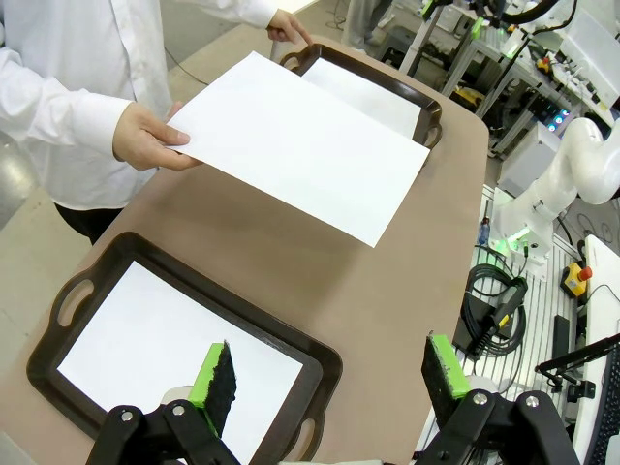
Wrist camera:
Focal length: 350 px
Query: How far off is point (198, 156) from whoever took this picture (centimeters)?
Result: 38.9
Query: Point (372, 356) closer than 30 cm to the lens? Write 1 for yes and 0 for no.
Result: 0
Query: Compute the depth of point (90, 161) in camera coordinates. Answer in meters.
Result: 0.532
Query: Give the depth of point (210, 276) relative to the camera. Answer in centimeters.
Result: 51.7
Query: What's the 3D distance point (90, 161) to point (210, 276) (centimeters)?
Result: 31.0
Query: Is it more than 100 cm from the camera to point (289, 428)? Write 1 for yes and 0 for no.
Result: 0
